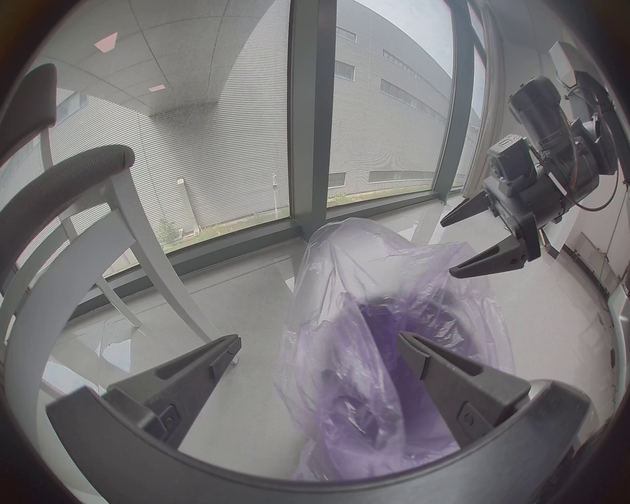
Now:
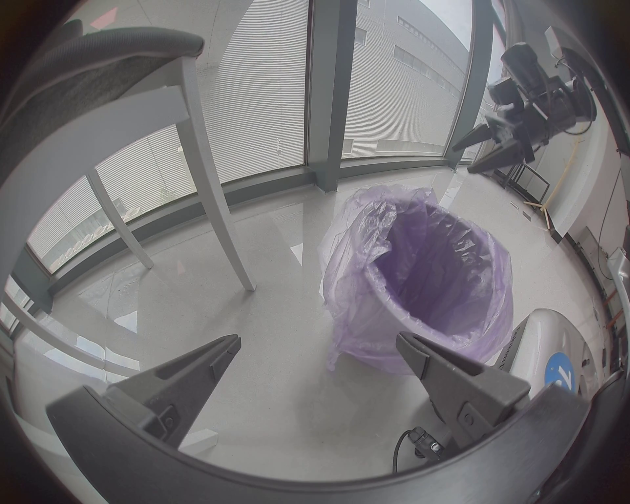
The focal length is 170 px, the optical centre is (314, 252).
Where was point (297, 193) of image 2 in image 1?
[283, 248]
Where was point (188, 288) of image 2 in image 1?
[173, 356]
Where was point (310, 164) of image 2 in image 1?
[296, 217]
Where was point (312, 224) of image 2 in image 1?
[297, 286]
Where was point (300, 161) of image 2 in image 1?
[287, 213]
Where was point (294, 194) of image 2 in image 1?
[280, 250]
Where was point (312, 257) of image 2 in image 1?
[296, 326]
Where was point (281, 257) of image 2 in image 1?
[264, 326]
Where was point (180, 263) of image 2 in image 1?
[165, 327]
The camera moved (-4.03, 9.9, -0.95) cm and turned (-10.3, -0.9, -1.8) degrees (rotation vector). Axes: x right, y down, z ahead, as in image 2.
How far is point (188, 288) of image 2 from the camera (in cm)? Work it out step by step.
Same point in image 1: (173, 356)
Lens distortion: too large to triangulate
Depth ≈ 36.6 cm
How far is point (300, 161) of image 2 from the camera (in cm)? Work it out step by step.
Same point in image 1: (287, 213)
Lens distortion: too large to triangulate
Depth ≈ 68.5 cm
